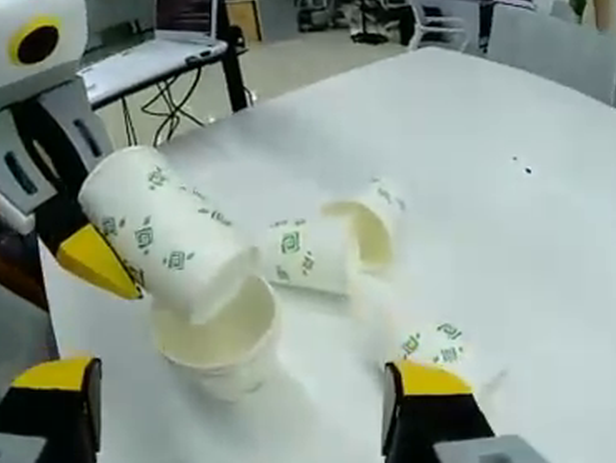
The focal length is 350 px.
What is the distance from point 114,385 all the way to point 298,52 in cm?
402.4

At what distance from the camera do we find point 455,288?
1.015ft

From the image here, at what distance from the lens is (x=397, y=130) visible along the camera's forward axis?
55.0 centimetres

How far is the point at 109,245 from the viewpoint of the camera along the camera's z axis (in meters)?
0.16

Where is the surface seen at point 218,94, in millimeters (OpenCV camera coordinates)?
(-731, -1163, 2730)

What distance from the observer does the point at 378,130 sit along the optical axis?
553 millimetres

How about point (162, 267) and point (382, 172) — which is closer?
point (162, 267)

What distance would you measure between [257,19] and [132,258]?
15.407 ft

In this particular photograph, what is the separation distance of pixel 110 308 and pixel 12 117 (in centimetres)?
22.8

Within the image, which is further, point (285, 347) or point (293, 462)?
point (285, 347)

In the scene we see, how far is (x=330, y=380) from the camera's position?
9.94 inches

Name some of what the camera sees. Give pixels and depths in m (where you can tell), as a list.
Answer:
- upright cup [218, 342]
- tilted paper cup [170, 233]: 0.150 m

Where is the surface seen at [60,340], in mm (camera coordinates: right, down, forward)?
(-236, 117, 271)

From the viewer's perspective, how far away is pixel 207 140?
22.40 inches

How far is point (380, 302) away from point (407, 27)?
405.8 centimetres

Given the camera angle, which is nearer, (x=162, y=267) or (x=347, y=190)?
(x=162, y=267)

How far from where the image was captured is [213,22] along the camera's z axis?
44.3 cm

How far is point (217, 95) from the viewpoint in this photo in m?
2.71
